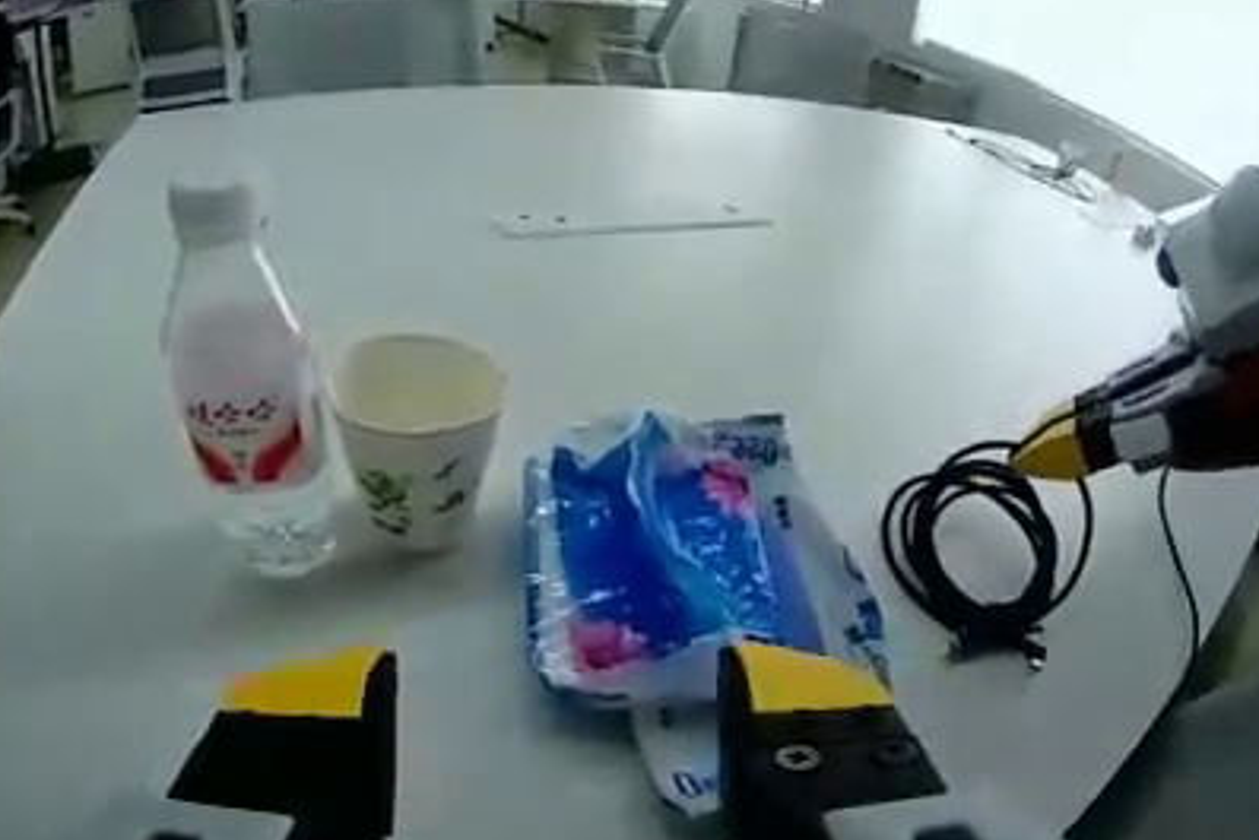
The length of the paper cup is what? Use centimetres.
9.6 centimetres
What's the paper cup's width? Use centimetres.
5.9 centimetres
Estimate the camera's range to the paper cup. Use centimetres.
29.2 centimetres
